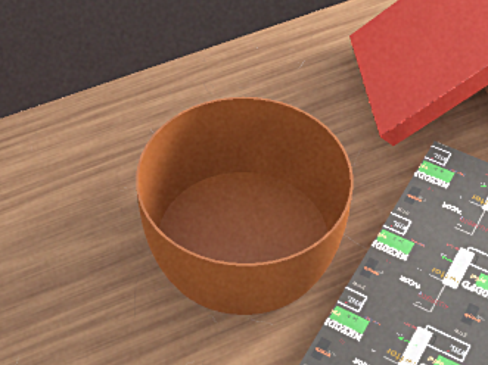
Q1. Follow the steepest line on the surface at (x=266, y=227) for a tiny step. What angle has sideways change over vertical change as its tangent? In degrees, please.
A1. 90

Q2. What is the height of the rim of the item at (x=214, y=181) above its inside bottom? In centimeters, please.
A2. 6

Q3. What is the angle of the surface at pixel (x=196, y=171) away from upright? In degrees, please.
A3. 16

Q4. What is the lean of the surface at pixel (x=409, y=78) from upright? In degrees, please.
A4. 47

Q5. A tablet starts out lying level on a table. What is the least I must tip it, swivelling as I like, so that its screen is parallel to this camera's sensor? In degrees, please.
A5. 39

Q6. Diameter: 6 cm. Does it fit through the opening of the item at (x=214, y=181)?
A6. Yes

